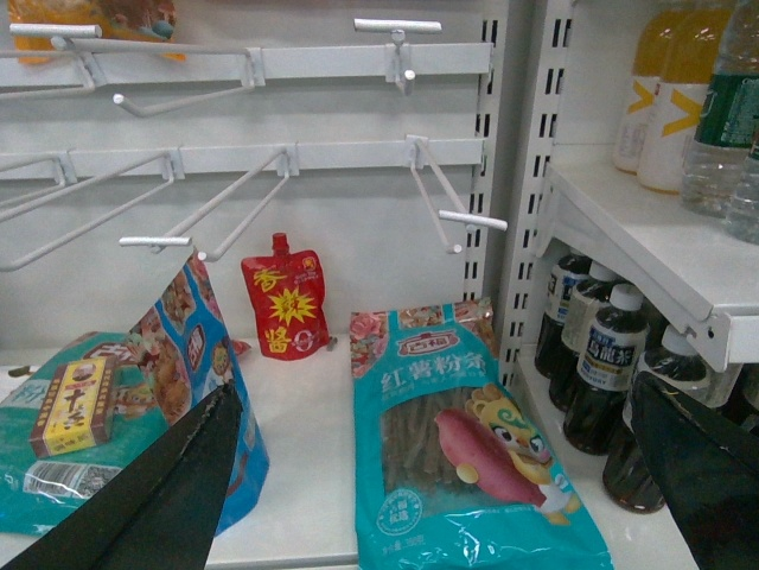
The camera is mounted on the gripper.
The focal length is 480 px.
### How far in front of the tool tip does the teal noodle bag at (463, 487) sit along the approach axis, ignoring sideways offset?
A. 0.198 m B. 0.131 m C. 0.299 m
A.

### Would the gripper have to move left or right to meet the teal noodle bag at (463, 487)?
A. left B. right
B.

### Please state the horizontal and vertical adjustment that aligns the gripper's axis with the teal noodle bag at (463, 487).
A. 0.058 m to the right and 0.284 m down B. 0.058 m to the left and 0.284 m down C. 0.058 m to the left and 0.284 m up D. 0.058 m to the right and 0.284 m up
A.

